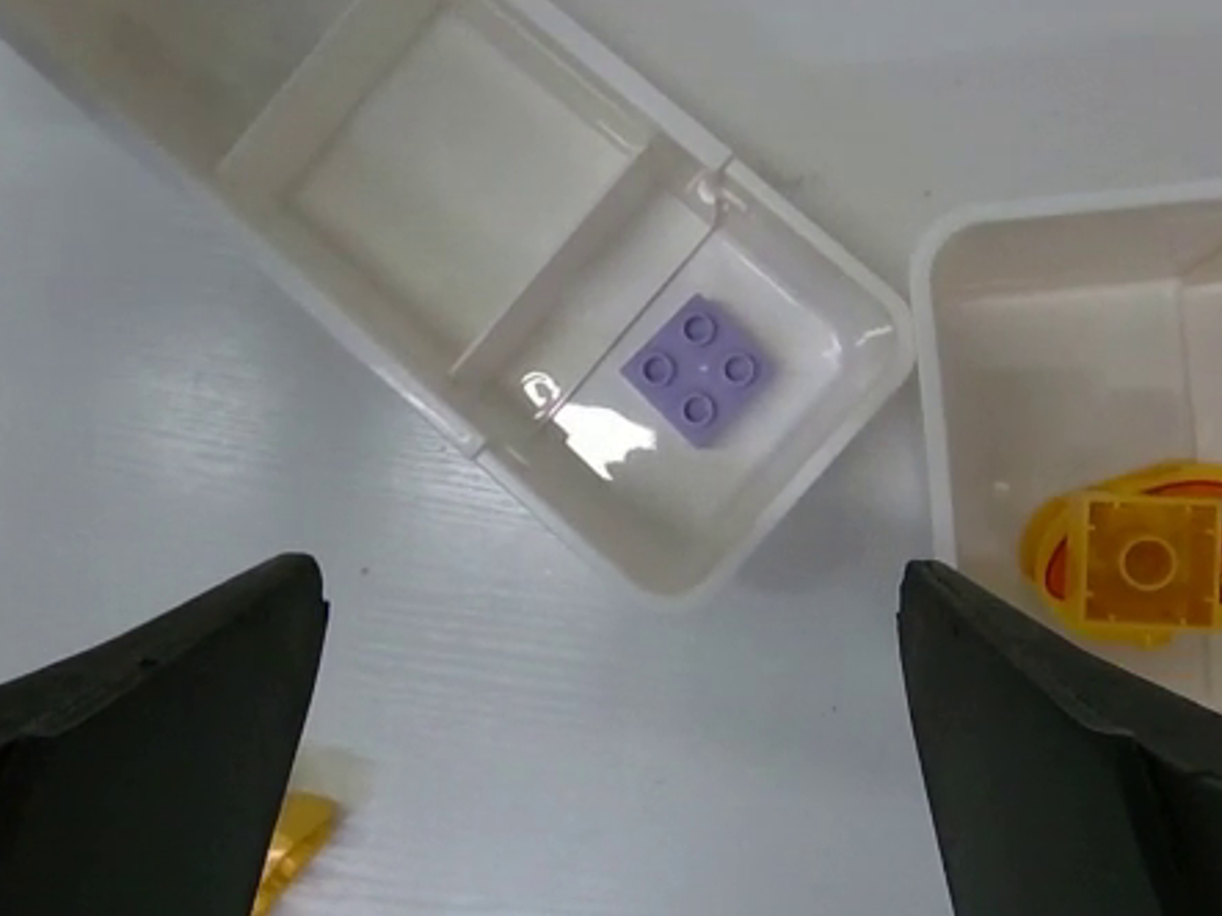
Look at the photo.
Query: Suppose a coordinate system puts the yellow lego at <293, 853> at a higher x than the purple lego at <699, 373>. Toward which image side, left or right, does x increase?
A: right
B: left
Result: B
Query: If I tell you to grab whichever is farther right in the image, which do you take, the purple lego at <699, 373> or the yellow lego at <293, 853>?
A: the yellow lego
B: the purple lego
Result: B
